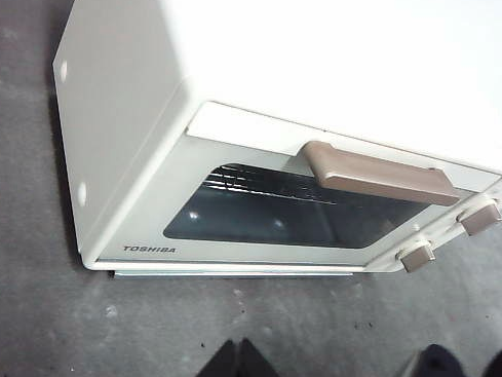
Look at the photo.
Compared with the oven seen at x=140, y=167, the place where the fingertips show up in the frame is lower.
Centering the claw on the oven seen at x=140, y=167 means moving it 0.055 m to the left and 0.019 m up.
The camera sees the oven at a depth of 0.256 m.
